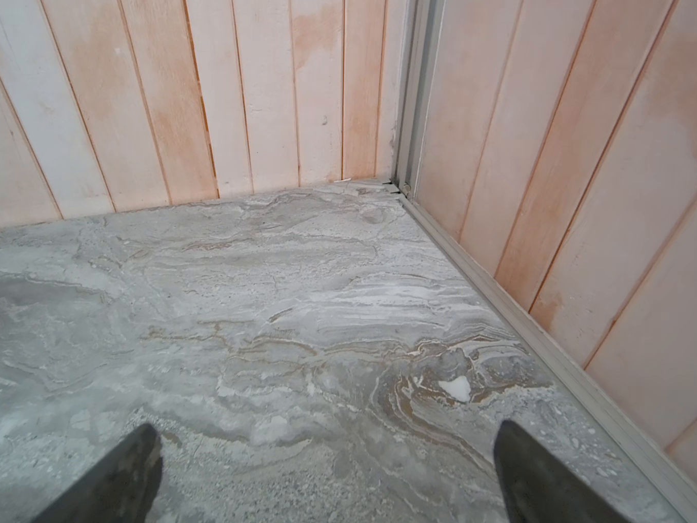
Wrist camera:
Find the depth of pixel (249, 497). Report lengths in meters. 0.192 metres.
pixel (419, 365) further from lens than pixel (167, 441)
(yes/no) Yes.
Pixel (104, 425) and pixel (481, 266): which is further from the camera? Pixel (481, 266).
Find the depth of pixel (481, 407). Report lengths in meters. 0.241 metres.
